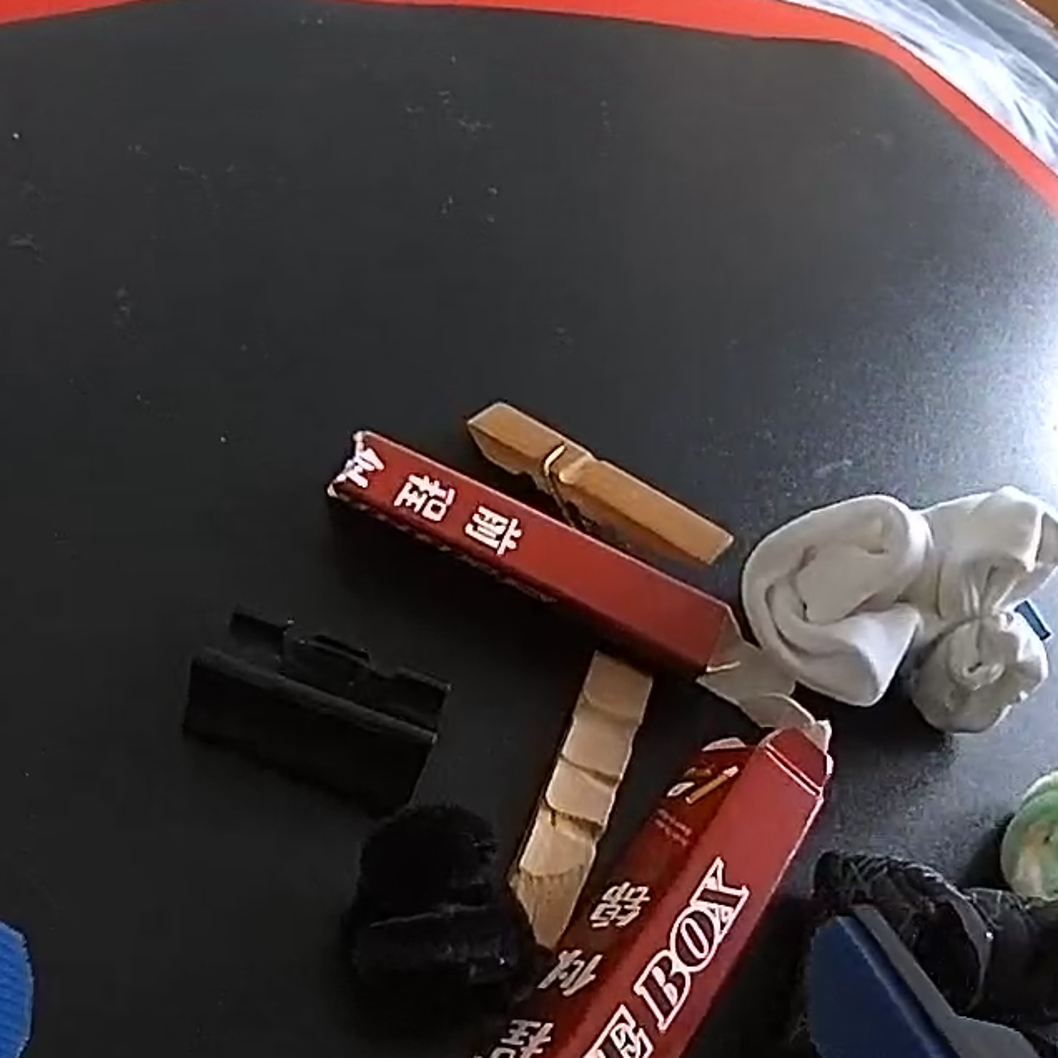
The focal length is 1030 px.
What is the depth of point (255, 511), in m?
0.20
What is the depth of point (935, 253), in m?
0.32
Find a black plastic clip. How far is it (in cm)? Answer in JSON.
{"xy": [301, 701], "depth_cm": 15.6}
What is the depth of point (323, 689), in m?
0.17
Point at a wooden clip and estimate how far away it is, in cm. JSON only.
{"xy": [523, 444], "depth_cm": 20.8}
